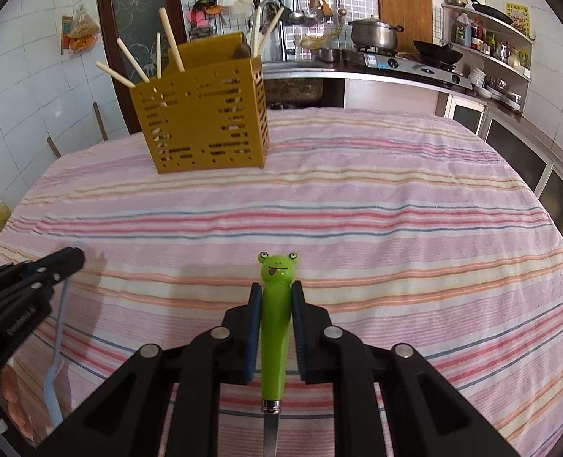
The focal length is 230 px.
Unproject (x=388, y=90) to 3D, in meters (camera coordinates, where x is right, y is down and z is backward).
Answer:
(0.495, -0.631, -0.861)

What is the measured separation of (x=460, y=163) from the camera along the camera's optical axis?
0.258 m

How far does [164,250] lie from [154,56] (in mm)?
1625

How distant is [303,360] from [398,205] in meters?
0.185

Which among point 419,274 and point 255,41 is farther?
point 255,41

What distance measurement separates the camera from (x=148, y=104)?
21.2 cm

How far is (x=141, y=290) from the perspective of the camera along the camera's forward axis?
15.9cm

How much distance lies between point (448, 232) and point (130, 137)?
56.2 centimetres

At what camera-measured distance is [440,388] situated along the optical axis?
44 mm

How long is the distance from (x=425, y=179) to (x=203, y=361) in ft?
0.899

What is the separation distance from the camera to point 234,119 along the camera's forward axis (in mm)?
232

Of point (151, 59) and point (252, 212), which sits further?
point (151, 59)

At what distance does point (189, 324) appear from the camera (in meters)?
0.141

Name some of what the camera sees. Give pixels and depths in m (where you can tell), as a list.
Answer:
- mustard-yellow perforated plastic utensil caddy (202, 118): 0.230 m
- steel pot (375, 33)

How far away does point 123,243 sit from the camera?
0.195m

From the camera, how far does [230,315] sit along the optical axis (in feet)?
0.295

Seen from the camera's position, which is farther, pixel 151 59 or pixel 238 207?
pixel 151 59

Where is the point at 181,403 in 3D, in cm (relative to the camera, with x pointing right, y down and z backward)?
(-2.5, 4.4, -4.3)
